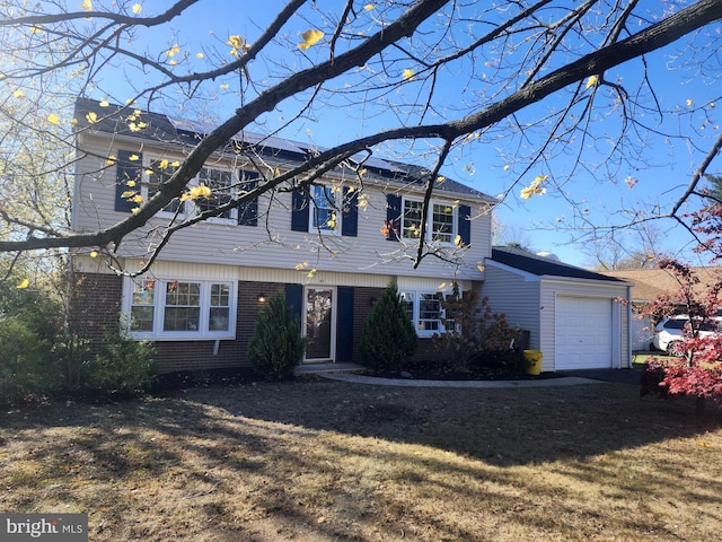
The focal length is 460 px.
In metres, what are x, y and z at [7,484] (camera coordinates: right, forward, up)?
(-3.41, 4.39, -2.06)

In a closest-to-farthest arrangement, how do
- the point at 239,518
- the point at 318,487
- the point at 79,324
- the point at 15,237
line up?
the point at 239,518
the point at 318,487
the point at 79,324
the point at 15,237

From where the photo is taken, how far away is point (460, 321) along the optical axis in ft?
41.4

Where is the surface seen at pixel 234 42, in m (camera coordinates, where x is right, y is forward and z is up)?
(-1.02, 3.66, 1.84)

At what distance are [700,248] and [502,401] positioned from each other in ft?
14.3

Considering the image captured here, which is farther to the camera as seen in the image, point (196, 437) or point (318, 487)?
point (196, 437)

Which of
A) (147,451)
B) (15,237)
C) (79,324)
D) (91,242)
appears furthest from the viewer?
(15,237)

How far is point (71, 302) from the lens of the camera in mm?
8359

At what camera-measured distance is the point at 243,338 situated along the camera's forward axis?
11.5 metres

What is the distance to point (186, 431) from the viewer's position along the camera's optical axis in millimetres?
6383

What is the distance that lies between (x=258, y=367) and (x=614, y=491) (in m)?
7.68

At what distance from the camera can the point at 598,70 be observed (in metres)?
3.35

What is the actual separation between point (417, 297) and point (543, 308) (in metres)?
3.63

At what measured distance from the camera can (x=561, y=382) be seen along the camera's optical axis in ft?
38.5

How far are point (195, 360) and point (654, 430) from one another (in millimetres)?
9368

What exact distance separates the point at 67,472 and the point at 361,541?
3313mm

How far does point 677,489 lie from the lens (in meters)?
4.76

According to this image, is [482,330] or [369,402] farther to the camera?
[482,330]

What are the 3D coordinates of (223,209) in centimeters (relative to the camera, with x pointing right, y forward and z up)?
(-107, 355, 48)

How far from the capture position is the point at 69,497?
4.16m

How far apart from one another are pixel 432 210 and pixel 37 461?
37.1 ft

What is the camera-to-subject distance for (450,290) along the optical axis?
14.7m
